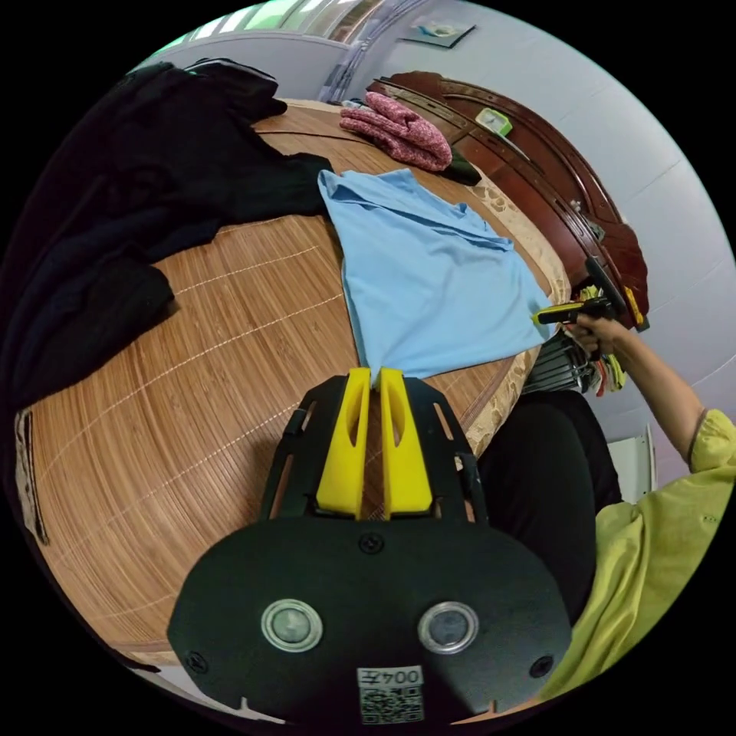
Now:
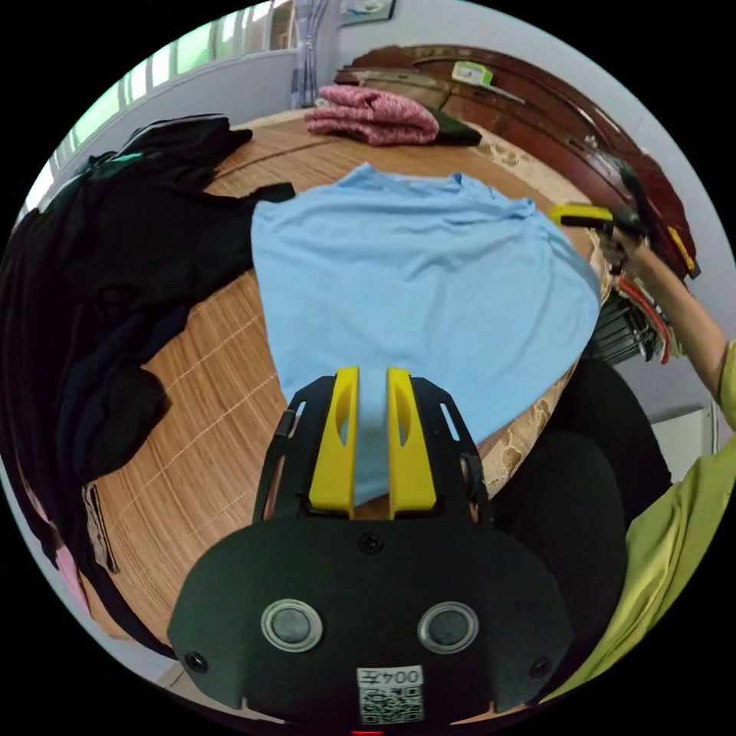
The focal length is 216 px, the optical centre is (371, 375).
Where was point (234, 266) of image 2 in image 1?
[279, 207]
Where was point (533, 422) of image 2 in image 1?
[508, 395]
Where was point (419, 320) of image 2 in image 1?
[435, 298]
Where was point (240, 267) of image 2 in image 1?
[285, 210]
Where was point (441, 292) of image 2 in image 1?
[448, 284]
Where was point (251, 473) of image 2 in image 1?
[281, 399]
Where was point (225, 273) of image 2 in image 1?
[268, 210]
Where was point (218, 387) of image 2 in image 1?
[249, 302]
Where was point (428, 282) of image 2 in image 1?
[439, 274]
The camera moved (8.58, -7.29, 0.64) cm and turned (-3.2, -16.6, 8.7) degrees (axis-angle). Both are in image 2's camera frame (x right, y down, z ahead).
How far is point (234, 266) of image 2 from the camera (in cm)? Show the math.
Same point in image 1: (279, 207)
Lens distortion: too large to triangulate
Estimated depth ≈ 21.7 cm
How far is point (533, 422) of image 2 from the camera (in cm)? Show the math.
Same point in image 1: (508, 395)
Lens distortion: too large to triangulate
Estimated depth ≈ 19.6 cm
